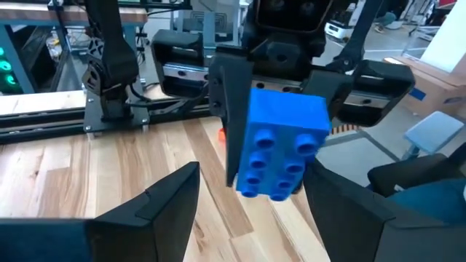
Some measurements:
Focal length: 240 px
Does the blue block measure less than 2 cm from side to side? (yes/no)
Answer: No.
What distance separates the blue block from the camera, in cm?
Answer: Roughly 9.3 cm.
